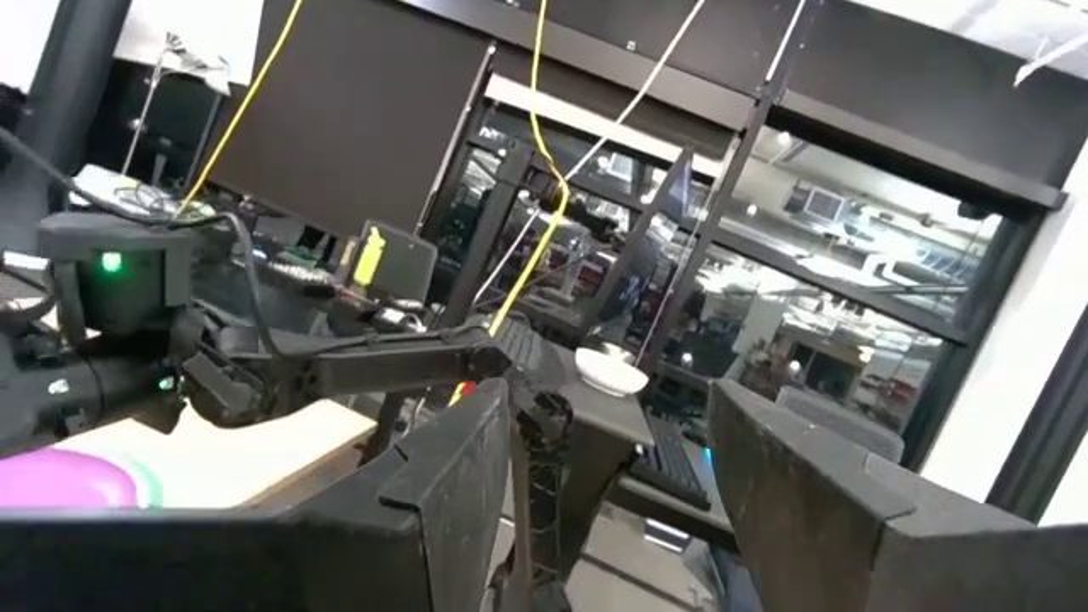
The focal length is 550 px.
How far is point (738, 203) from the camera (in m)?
3.056
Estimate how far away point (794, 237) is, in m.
3.070
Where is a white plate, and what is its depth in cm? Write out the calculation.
Position in the image: (614, 376)
Endpoints: (575, 357), (639, 389)
Apparent size = √((639 - 575)² + (389 - 357)²) = 72 px
True size ≈ 15.1 cm
Distance = focal length · true size / apparent size = 550 · 15.1 / 72 = 115.3 cm
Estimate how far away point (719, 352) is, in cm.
325.7
